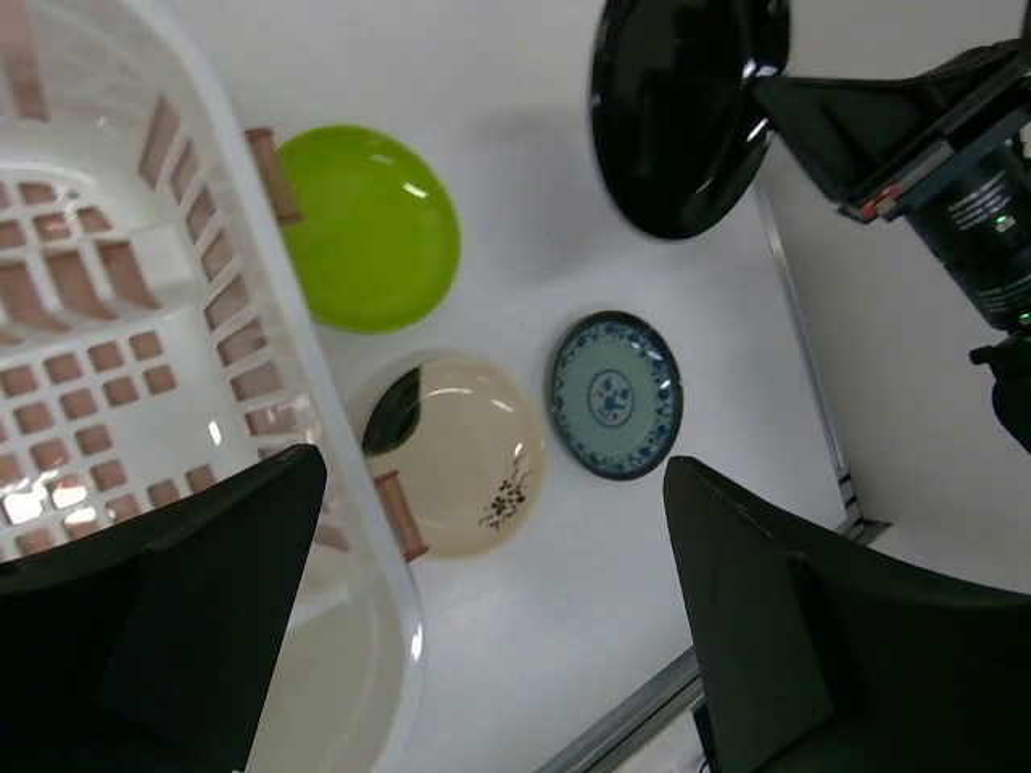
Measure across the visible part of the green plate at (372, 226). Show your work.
Real span ≈ 15.0 cm
Opposite edges: (365, 128), (378, 332)
Apparent span = sqrt((378 - 365)^2 + (332 - 128)^2) = 204 px
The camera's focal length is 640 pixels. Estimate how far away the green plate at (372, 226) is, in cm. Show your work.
Distance from the camera = focal length * real span / apparent span = 640 * 15.0 / 204 = 47.1 cm
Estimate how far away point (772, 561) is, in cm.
8.6
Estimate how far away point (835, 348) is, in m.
0.76
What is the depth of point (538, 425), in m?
0.52
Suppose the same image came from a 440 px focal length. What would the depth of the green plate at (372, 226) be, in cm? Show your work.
Distance from the camera = focal length * real span / apparent span = 440 * 15.0 / 204 = 32.4 cm
